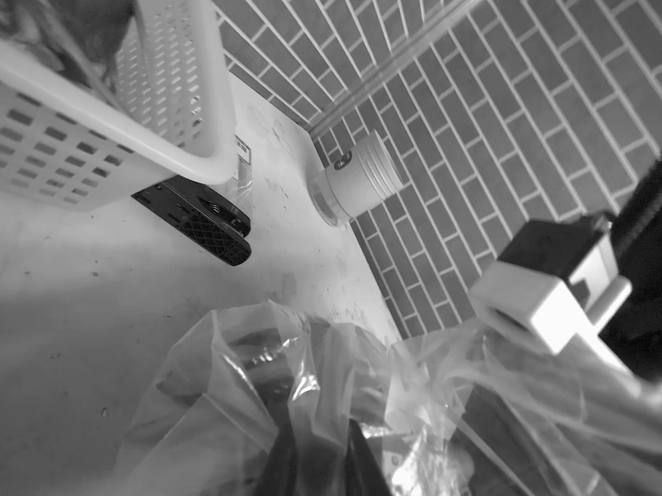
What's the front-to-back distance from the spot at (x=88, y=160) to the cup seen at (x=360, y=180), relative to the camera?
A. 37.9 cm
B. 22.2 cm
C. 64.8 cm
A.

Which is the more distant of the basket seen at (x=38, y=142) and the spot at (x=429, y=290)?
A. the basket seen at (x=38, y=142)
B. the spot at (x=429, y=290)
B.

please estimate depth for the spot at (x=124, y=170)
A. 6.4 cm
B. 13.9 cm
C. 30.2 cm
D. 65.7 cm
B.

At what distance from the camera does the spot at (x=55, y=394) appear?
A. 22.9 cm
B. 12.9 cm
B.

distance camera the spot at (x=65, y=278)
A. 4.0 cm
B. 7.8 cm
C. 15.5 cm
C.

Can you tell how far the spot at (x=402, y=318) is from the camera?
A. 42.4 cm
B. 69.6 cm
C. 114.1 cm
B.

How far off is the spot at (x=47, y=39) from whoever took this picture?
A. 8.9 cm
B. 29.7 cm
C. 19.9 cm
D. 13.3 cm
D.

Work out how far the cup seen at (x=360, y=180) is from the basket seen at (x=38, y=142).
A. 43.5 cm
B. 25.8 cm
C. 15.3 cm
A.

